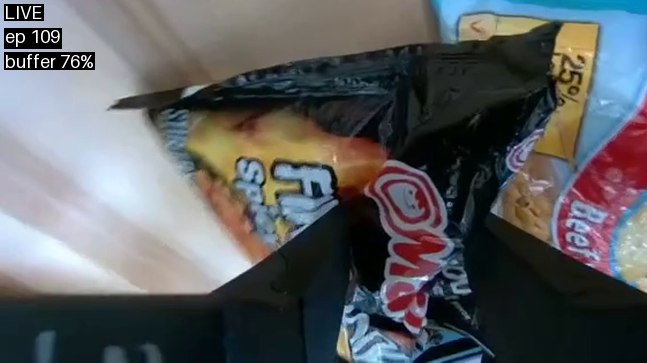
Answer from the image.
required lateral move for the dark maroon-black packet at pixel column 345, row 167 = left
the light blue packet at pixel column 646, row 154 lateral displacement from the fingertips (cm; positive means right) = 5.7
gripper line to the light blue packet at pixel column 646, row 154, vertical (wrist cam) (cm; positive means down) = -2.4
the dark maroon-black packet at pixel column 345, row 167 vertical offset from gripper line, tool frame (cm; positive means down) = -2.1
